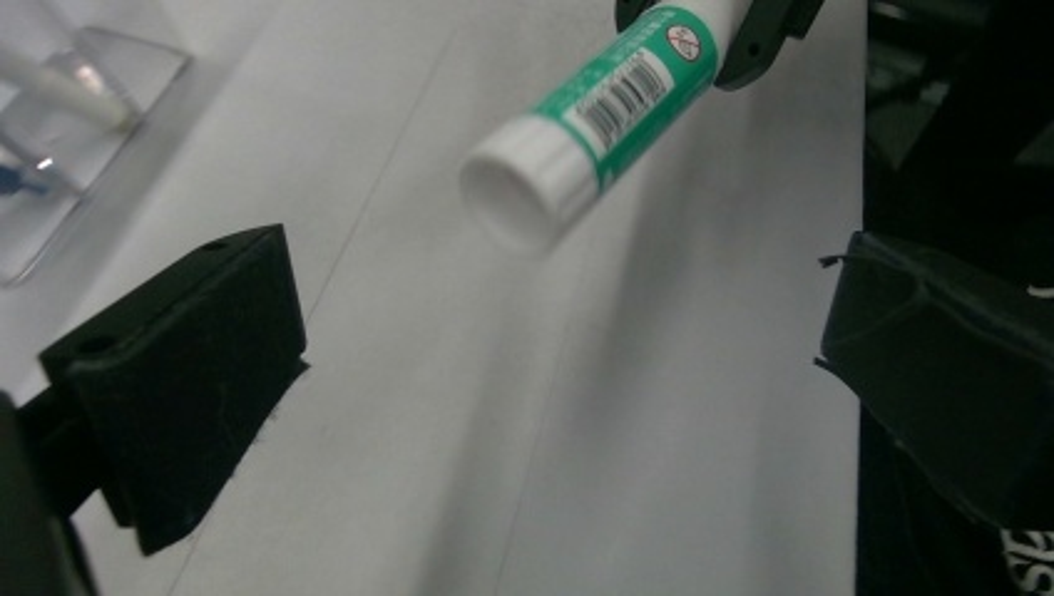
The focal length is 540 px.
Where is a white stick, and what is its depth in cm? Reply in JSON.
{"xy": [38, 80], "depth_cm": 19.4}
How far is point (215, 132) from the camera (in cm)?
23.0
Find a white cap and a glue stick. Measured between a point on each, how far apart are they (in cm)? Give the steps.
White cap: at (528, 175), depth ≈ 10.6 cm
Glue stick: at (555, 157), depth ≈ 10.7 cm
Gap across the image ≈ 0.7 cm
Depth gap = 10.7 - 10.6 = 0.1 cm
Straight-line distance = √(gap across the image² + depth gap²) = √(0.7² + 0.1²) = 0.7 cm
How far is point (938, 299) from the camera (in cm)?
6.8
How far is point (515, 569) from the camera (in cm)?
16.7
